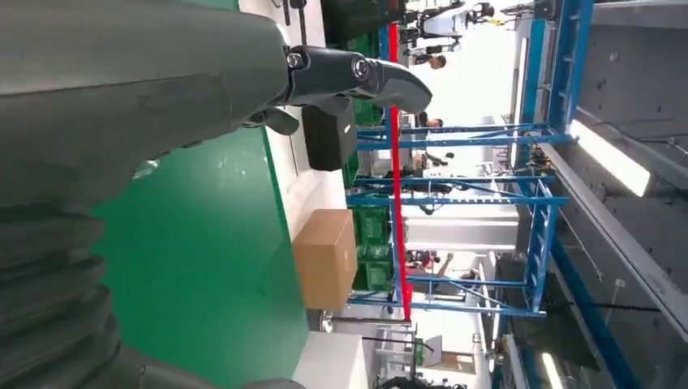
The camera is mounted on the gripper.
distance camera the spot at (331, 30)
=> 157 cm.
distance camera the spot at (330, 41)
=> 163 cm.
distance camera the spot at (367, 49)
=> 217 cm.
How far is the spot at (331, 30) located from the spot at (367, 49)?
=> 65 cm.
